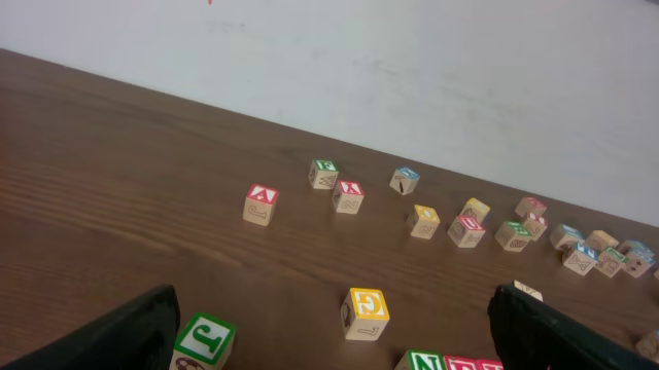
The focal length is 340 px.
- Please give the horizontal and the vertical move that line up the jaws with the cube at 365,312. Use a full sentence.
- In the wrist camera view, aligning the jaws with the cube at 365,312 takes a move of 1.1 inches right and 5.5 inches down.
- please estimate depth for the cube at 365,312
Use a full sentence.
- The camera sees the cube at 365,312 at a depth of 10.7 inches.
